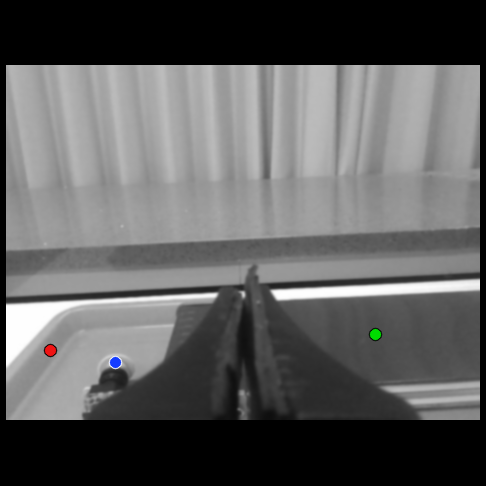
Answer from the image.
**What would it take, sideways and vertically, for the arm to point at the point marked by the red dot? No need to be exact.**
About 23 cm left and 23 cm down.

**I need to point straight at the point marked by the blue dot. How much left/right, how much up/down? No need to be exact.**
Move 14 cm left and 20 cm down to align with the point marked by the blue dot.

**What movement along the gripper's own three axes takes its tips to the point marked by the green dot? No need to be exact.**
That's 13 cm right, 16 cm down and 21 cm forward.

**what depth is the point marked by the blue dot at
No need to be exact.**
Its depth is about 40 cm.

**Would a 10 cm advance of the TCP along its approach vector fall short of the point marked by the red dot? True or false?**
true

